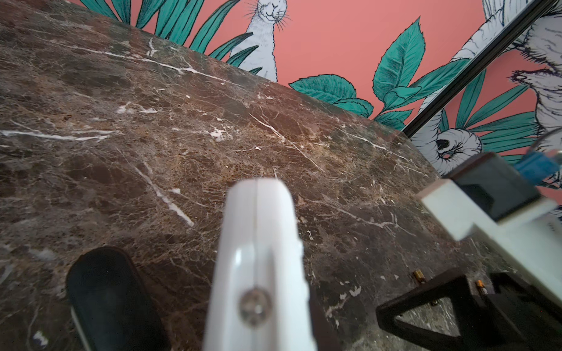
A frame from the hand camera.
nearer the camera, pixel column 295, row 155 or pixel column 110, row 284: pixel column 110, row 284
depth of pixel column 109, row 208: 178mm
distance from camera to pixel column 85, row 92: 237mm
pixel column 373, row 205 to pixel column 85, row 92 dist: 448mm
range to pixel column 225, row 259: 65mm
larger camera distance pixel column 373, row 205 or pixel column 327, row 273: pixel column 373, row 205
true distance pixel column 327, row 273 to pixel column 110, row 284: 206mm
